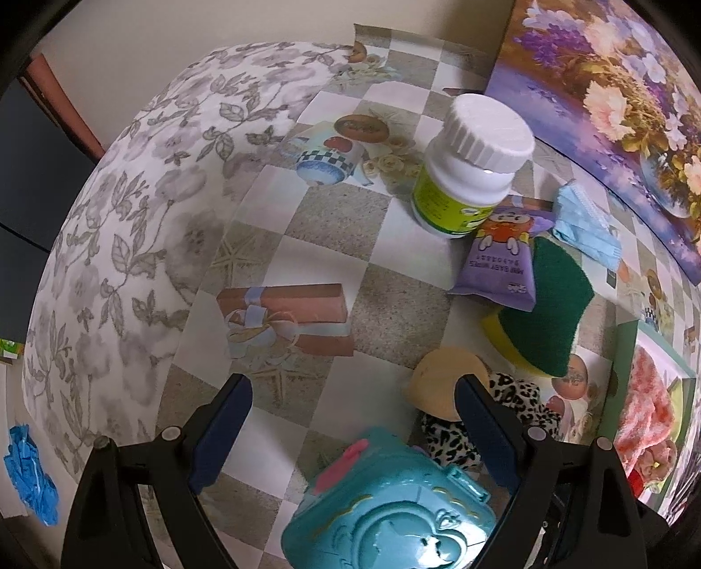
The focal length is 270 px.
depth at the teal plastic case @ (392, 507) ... 7.4 centimeters.
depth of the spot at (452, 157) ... 12.9 centimeters.
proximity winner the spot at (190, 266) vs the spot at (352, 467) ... The spot at (352, 467).
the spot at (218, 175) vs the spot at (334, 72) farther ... The spot at (334, 72).
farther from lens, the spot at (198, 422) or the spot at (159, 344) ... The spot at (159, 344).
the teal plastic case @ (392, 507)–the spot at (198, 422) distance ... 7.6 centimeters.
